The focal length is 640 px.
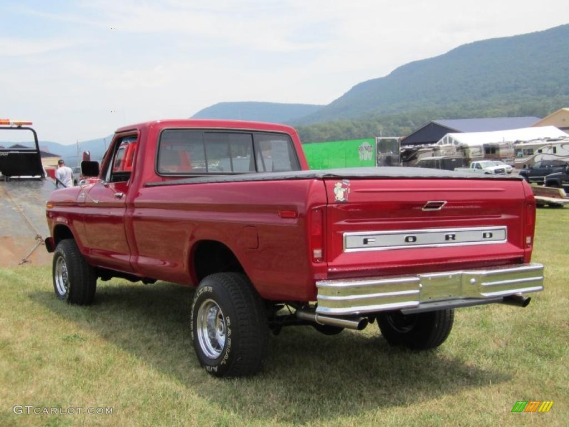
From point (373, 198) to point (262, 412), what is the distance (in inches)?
58.5

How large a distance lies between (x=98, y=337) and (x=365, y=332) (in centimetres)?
245

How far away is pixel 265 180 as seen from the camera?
412cm

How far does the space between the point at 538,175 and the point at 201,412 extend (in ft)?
108

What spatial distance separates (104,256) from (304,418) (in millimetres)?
3243

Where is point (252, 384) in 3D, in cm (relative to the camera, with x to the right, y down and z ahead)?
(-22, 117, 436)

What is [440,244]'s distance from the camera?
4.25 m

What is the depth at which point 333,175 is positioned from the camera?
3.79 m

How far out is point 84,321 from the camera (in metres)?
6.33

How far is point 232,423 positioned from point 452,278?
1.63 m

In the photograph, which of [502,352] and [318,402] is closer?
[318,402]

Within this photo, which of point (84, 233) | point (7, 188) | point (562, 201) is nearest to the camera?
point (84, 233)

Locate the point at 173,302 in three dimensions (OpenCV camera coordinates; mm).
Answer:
(-1278, 1028, 7328)

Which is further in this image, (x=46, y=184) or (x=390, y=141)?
(x=390, y=141)

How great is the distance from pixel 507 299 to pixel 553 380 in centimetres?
65

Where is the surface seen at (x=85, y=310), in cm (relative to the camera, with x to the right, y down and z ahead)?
(-214, 104, 684)

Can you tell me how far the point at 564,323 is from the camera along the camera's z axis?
5789 millimetres

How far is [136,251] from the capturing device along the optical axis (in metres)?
5.73

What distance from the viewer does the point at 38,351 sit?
5266 millimetres

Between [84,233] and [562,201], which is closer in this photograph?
[84,233]

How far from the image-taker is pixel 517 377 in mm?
4586

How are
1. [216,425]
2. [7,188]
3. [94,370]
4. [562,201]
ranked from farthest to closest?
1. [562,201]
2. [7,188]
3. [94,370]
4. [216,425]

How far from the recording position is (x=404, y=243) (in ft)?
13.4
